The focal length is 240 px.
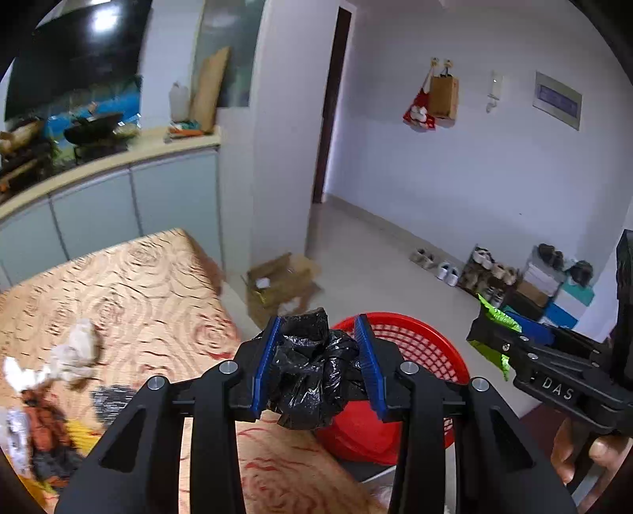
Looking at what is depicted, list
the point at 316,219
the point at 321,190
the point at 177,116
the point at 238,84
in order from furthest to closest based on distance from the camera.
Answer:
the point at 321,190 > the point at 316,219 > the point at 177,116 > the point at 238,84

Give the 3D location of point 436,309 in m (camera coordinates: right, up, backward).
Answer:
(0.725, -0.282, -1.325)

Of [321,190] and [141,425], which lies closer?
[141,425]

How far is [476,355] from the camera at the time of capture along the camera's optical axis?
3.440 ft

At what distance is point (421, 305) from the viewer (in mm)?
1347

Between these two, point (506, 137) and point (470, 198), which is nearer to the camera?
point (506, 137)

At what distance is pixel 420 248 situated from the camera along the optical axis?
1.765 meters

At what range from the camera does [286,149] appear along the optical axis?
82.8cm

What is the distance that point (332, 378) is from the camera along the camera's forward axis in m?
0.091

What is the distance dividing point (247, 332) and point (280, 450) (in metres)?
0.950

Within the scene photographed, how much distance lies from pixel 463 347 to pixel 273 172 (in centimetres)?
126.5

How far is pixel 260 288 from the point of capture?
1029 mm

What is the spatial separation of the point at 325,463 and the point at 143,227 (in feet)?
3.321

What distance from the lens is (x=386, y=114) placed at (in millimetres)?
1669

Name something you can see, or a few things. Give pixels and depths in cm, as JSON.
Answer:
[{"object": "table", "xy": [150, 285], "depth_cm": 29.5}, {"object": "crumpled black plastic bag", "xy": [312, 372], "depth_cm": 9.3}, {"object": "kitchen counter", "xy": [118, 157], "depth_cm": 59.8}, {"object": "red basket", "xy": [431, 348], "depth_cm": 30.6}, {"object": "cardboard box", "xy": [281, 283], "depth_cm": 103.0}, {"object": "green packet", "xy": [496, 316], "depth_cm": 14.0}]

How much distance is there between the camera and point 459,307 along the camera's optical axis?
1356 millimetres

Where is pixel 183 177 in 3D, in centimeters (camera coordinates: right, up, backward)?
(-53.7, 34.6, -84.3)

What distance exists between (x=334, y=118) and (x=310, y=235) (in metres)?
1.164
